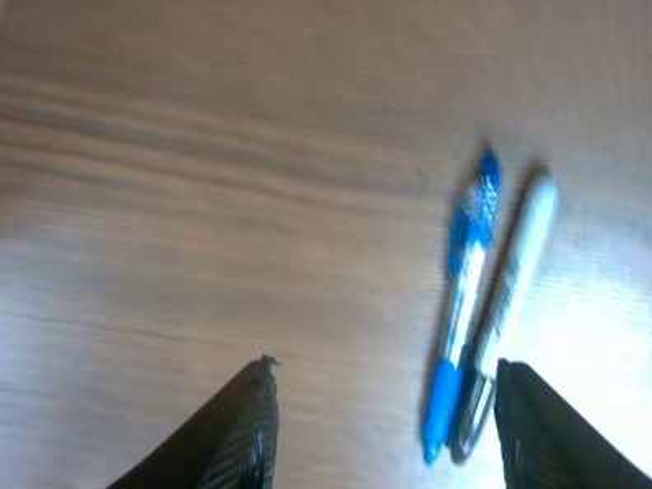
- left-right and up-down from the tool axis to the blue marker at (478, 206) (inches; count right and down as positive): (1.4, 0.9)
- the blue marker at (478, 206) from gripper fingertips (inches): 5.1
